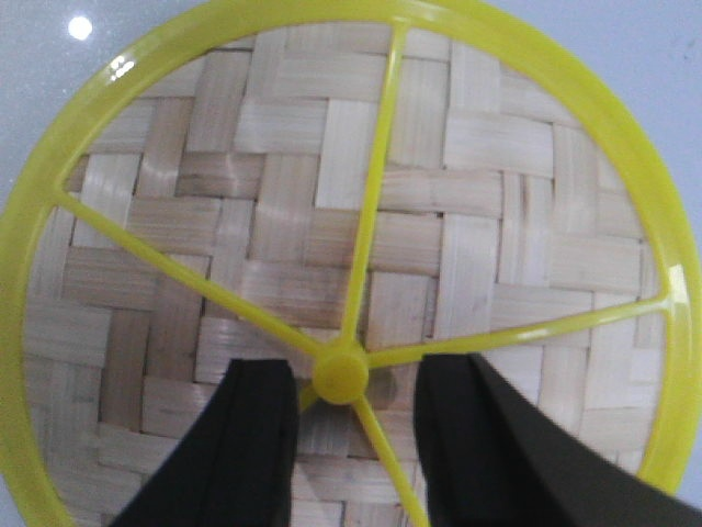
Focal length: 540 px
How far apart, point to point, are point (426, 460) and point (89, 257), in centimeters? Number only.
11
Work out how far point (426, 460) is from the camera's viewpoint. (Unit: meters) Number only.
0.10
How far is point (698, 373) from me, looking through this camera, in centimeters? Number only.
16
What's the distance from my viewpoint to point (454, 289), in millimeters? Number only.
146
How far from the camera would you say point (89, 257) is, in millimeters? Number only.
155
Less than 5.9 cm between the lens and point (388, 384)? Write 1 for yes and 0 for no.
0
